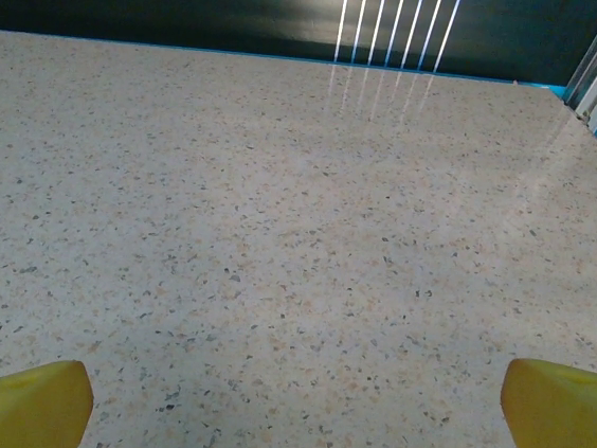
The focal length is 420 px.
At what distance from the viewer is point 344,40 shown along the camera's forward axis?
1.432 ft

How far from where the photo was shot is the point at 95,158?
267mm

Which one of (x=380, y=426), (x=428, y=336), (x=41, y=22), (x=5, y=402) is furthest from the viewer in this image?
(x=41, y=22)

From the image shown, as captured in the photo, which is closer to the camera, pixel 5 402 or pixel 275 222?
pixel 5 402

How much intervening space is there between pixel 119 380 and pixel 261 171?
157 millimetres

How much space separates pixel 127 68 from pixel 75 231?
0.203 m

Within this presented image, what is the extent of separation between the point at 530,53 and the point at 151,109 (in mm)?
394

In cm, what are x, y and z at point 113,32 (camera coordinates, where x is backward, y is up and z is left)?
(-42.9, 20.1, 19.4)

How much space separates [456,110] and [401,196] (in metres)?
0.148

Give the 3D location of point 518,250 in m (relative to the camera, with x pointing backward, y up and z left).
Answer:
(-0.249, -0.016, -0.131)

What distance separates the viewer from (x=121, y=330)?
0.182 meters

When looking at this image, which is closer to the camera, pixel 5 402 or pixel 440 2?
pixel 5 402

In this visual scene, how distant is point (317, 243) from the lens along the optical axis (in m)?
0.235

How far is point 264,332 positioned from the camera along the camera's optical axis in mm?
190

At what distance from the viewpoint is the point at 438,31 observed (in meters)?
0.429

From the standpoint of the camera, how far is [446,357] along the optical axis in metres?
0.191

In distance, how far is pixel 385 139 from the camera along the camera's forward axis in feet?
1.060

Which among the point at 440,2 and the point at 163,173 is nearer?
the point at 163,173

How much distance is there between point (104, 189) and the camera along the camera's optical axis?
247 mm

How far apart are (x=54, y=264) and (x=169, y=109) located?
0.532ft

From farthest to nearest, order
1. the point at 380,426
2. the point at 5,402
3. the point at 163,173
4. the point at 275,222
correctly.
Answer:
the point at 163,173, the point at 275,222, the point at 380,426, the point at 5,402

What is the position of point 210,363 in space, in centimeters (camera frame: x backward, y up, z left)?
(-17.6, -6.0, 3.8)

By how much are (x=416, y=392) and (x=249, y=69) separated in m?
0.317
